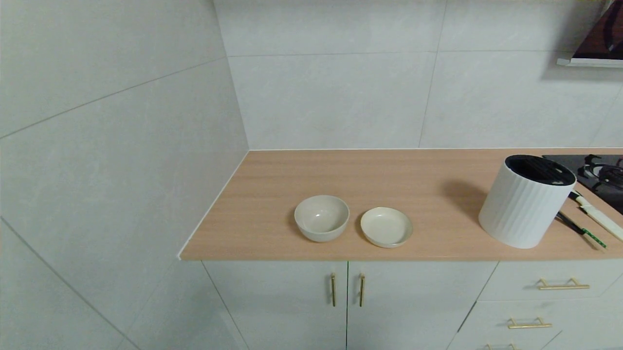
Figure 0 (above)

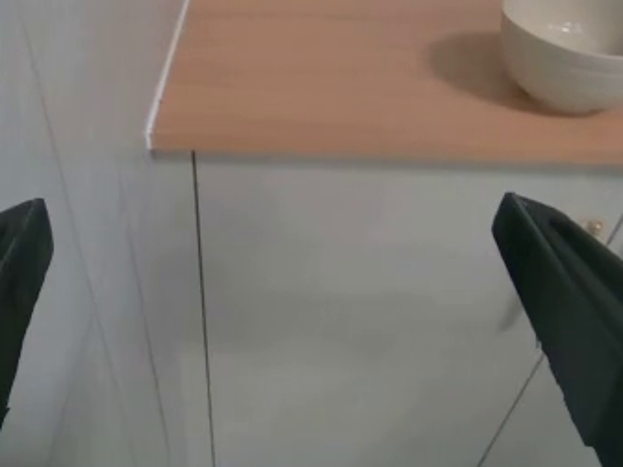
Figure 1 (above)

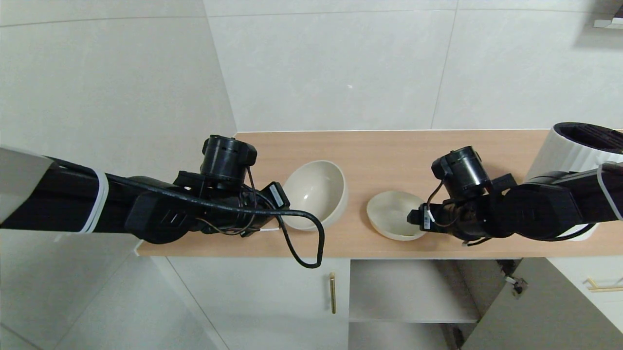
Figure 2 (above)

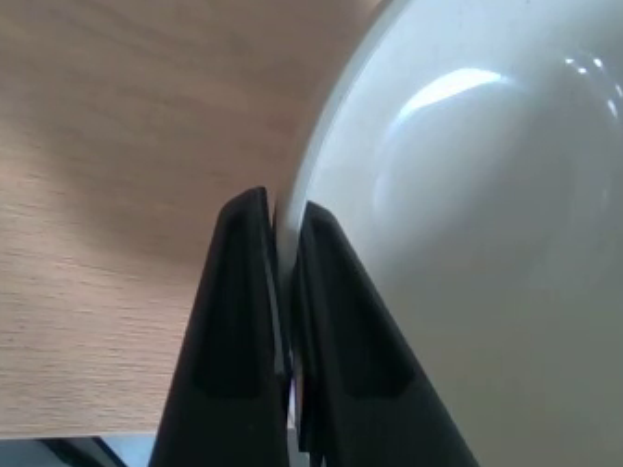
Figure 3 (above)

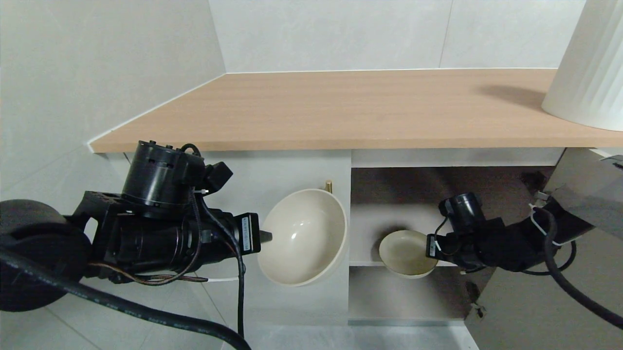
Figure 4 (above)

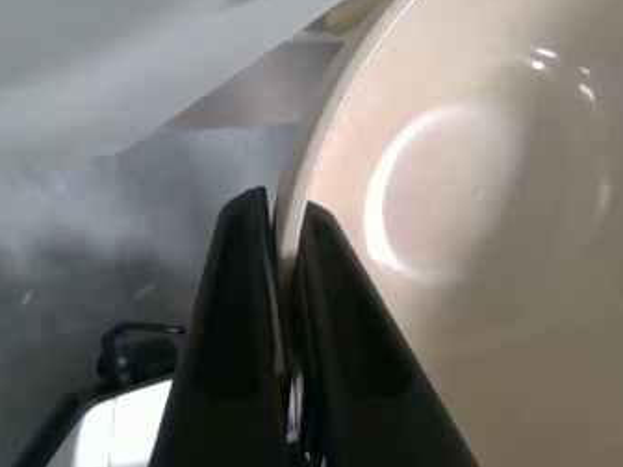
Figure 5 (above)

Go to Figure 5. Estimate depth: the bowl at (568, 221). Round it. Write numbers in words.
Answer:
eighteen centimetres
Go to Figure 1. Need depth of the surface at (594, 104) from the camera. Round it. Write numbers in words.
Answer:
fifty-three centimetres
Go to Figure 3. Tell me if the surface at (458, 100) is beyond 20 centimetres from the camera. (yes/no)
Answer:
no
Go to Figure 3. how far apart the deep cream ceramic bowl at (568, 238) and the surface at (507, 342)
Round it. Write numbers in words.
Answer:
three centimetres
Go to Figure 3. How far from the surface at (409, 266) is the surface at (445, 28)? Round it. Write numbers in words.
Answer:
six centimetres
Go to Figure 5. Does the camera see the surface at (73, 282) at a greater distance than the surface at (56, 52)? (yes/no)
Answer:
yes
